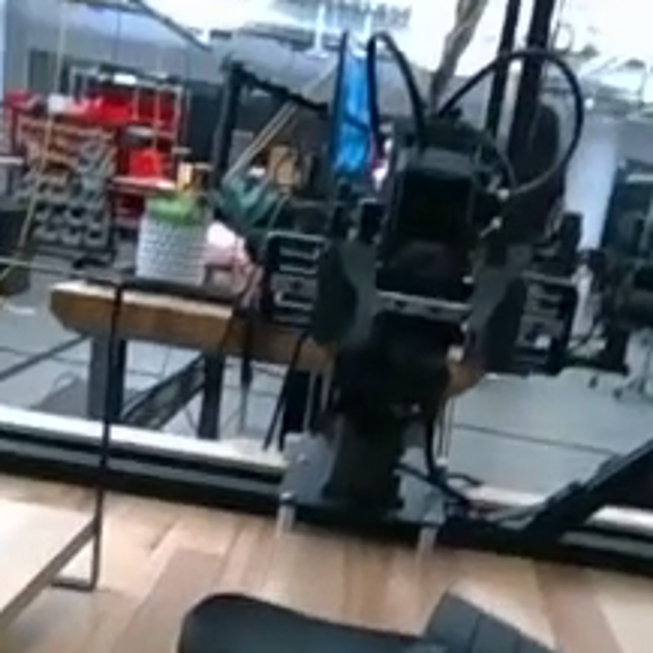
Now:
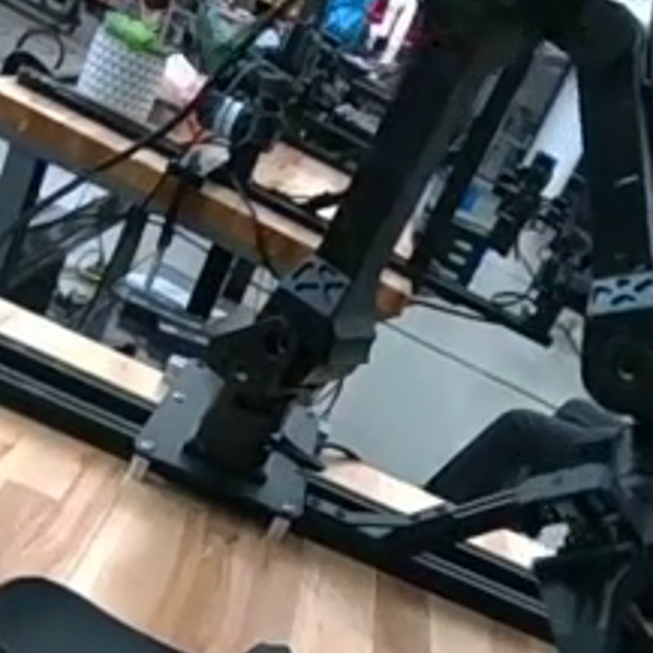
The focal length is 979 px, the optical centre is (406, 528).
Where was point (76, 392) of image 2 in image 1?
[216, 472]
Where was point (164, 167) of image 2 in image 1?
[228, 312]
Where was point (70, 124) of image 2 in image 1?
[139, 301]
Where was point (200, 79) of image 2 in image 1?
[239, 239]
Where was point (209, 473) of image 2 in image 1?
[351, 506]
